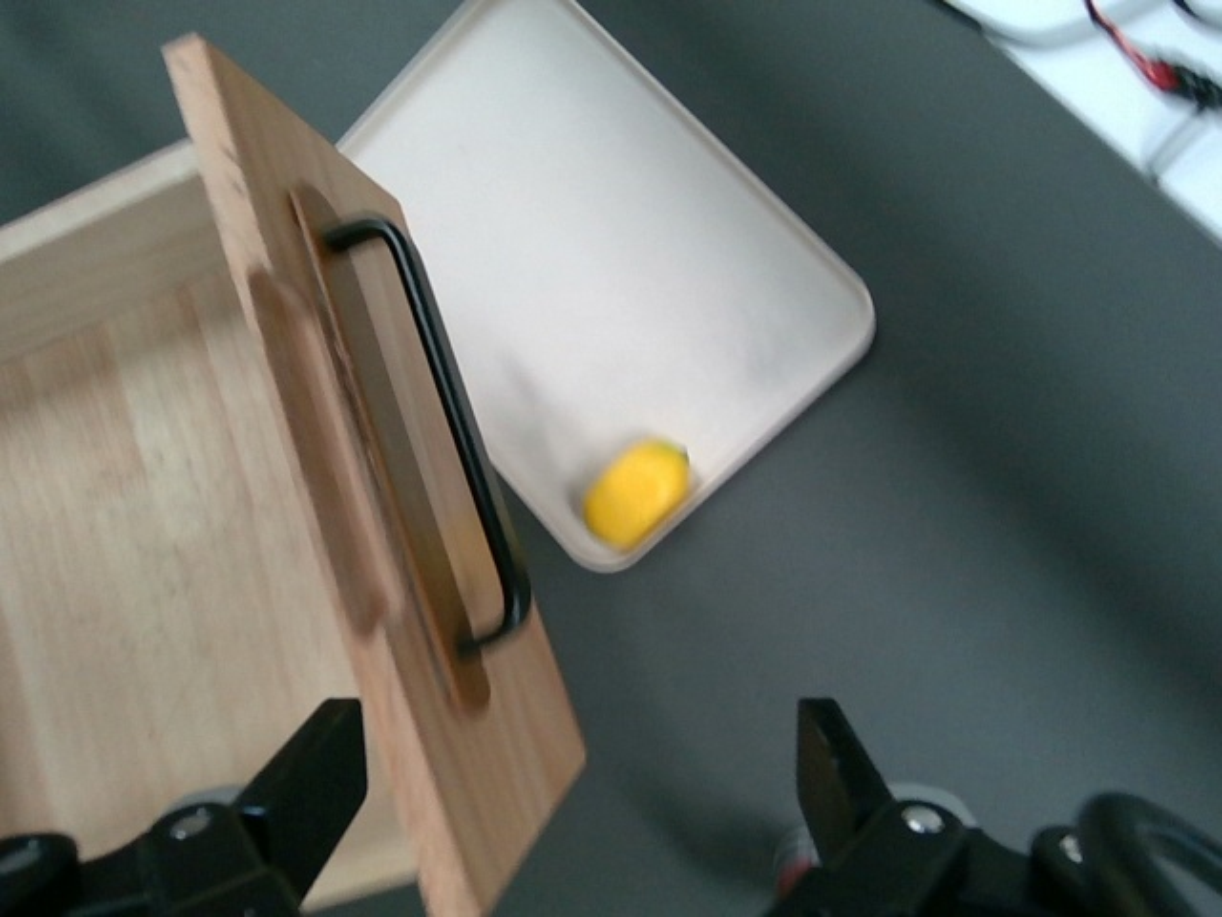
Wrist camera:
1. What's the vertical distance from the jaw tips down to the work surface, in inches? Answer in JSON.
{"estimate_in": 14.2}
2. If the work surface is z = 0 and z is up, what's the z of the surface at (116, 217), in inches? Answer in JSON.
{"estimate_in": 11.1}
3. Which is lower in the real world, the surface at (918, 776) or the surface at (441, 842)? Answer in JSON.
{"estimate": "surface at (918, 776)"}
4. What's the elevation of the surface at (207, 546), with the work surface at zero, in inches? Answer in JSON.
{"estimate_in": 8.6}
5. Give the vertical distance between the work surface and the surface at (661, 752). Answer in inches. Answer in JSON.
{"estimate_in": 0.0}
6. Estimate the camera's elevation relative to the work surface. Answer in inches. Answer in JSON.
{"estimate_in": 20.1}
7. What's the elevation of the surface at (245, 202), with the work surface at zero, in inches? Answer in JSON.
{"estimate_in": 13.3}
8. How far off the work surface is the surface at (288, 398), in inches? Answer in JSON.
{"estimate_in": 13.5}
